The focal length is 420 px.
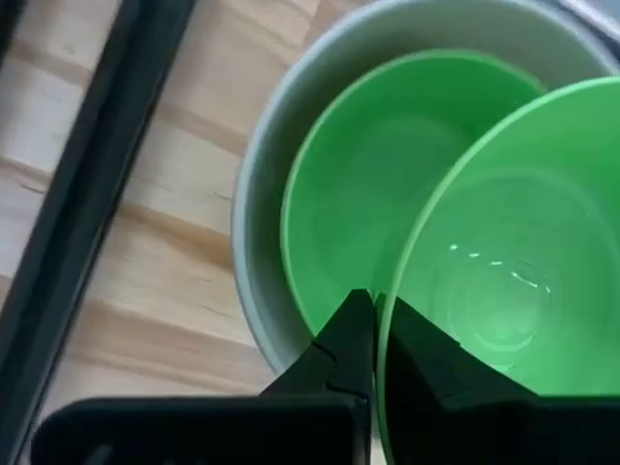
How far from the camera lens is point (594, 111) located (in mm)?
104

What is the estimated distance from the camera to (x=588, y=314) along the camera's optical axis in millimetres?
135

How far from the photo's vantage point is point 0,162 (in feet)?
0.556

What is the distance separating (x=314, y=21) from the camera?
192mm

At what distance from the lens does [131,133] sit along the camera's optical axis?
165 millimetres

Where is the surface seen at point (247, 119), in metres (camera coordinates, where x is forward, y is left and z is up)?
(0.189, 0.028, 0.050)

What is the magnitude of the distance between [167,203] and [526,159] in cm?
14.1

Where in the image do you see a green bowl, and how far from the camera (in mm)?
[368,168], 179 mm

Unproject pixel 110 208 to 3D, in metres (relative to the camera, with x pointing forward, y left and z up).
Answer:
(0.171, 0.079, 0.009)

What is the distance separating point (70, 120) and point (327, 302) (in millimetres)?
127

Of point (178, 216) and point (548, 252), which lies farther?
point (178, 216)

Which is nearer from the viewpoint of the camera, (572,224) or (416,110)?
(572,224)

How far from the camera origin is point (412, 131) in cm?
17.8

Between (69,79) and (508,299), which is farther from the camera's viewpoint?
(69,79)

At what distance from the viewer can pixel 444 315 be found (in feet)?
0.419

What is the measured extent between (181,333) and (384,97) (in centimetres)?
13.3

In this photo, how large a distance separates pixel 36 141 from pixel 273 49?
0.104 m

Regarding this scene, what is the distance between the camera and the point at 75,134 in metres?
0.160
